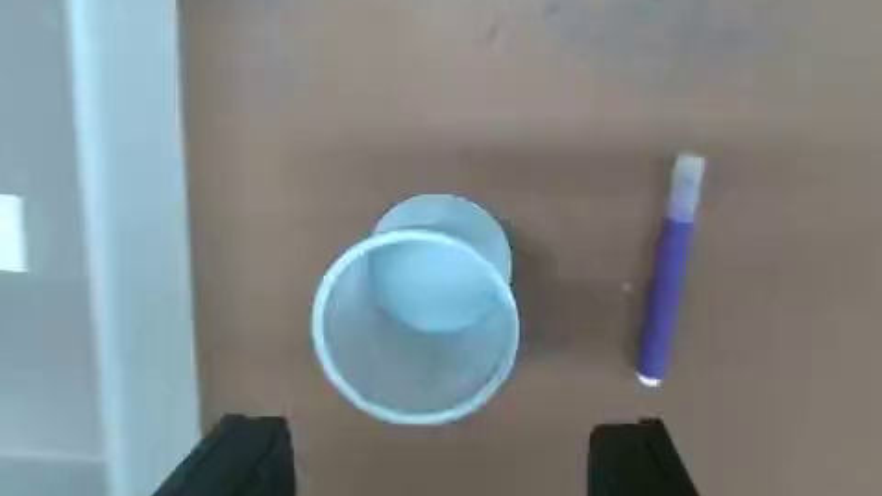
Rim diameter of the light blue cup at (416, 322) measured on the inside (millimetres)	82
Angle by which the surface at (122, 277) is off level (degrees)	85
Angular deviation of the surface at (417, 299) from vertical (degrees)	86
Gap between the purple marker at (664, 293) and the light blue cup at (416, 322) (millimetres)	71
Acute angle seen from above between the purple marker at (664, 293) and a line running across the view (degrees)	84
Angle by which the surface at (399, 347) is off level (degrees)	86
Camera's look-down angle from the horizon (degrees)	73
